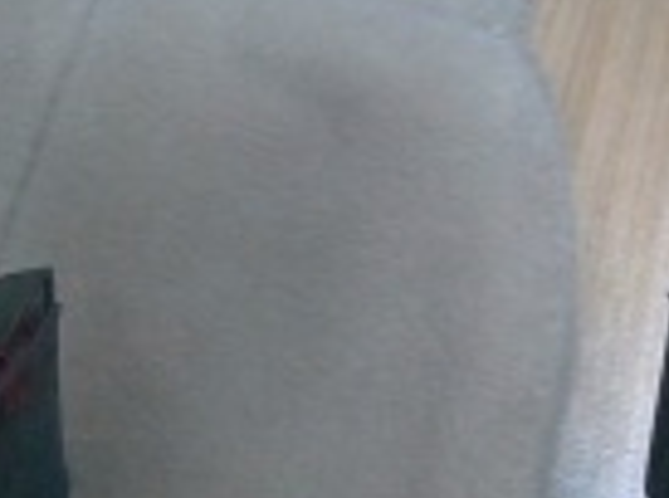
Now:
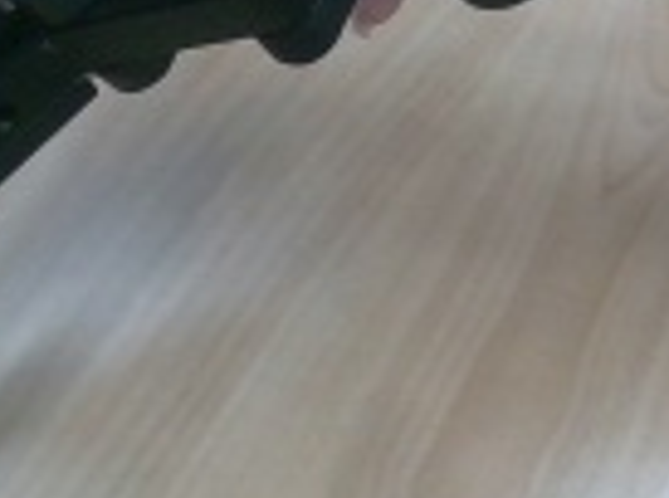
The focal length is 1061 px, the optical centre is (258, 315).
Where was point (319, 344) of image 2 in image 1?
out of view
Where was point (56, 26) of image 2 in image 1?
moved
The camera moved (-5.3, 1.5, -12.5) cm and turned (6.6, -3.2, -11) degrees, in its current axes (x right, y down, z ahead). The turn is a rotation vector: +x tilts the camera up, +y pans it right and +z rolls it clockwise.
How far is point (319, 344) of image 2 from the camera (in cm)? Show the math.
Match in image 1: out of view, so can't triangulate
Depth ≈ 24.4 cm
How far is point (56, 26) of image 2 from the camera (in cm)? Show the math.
Match in image 1: it moved, so can't triangulate
Depth ≈ 11.7 cm
